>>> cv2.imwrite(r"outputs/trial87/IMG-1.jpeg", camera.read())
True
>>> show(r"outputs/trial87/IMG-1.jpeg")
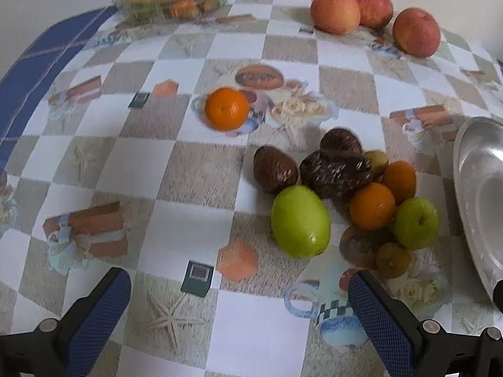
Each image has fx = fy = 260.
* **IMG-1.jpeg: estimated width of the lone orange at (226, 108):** 4.0 cm
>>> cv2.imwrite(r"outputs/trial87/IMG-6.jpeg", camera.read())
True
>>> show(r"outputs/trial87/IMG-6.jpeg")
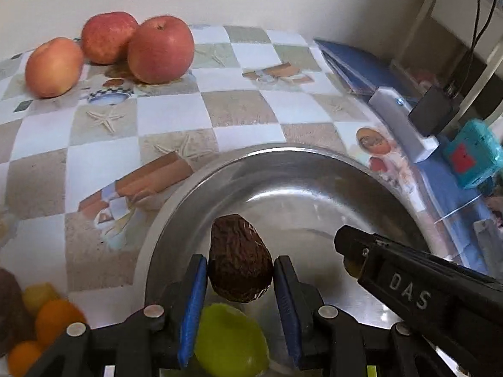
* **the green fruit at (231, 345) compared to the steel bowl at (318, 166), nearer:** the green fruit
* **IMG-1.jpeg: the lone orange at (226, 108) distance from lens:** 21.3 cm
